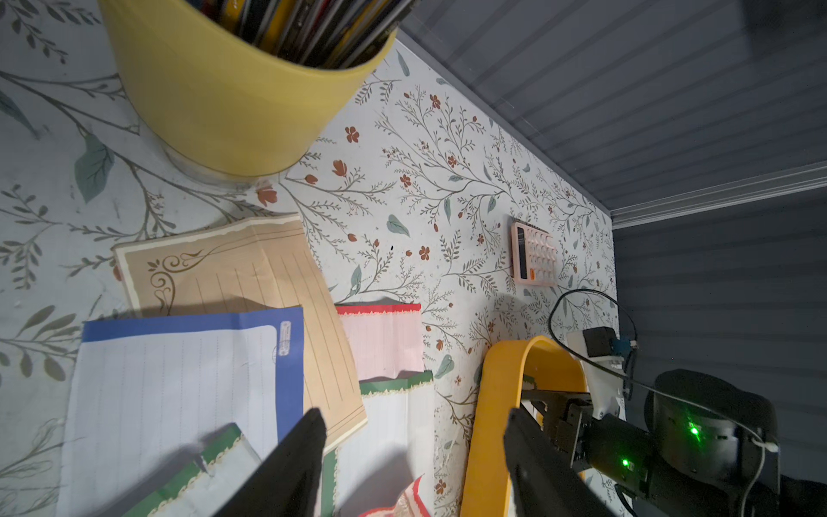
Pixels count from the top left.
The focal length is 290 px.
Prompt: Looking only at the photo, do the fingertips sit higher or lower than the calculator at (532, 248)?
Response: In the photo, the fingertips appear lower than the calculator at (532, 248).

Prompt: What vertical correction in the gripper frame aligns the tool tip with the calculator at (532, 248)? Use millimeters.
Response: It's 106 millimetres down in the gripper's frame.

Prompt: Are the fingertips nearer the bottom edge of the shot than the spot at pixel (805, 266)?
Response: Yes.

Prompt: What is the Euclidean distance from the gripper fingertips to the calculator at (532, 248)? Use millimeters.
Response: Distance from the fingertips to the calculator at (532, 248): 413 millimetres.

